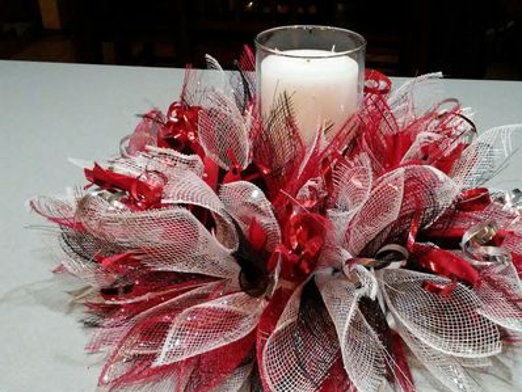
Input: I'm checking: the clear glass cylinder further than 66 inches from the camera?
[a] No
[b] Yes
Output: a
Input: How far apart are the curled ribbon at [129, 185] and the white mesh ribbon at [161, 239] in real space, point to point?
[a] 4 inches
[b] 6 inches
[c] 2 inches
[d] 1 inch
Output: a
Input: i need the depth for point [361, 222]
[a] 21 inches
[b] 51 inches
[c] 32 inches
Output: c
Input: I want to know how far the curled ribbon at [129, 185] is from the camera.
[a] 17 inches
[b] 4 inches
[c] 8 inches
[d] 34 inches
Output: d
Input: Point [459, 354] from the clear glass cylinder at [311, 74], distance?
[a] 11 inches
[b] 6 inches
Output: a
